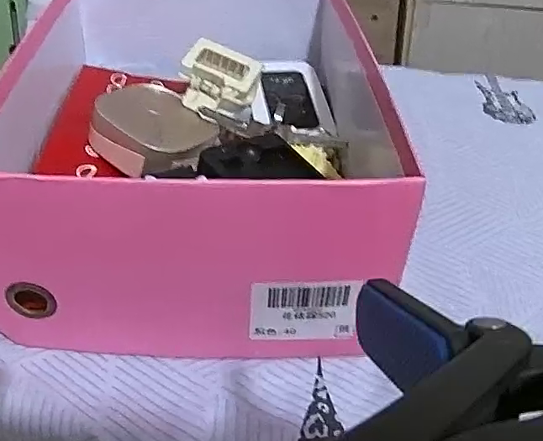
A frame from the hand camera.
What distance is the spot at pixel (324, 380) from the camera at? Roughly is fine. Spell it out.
twelve inches
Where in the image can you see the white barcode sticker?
(303, 307)
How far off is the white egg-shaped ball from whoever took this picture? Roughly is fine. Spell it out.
white egg-shaped ball not visible
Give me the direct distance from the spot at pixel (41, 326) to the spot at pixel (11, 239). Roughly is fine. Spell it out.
two inches
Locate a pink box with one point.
(184, 257)
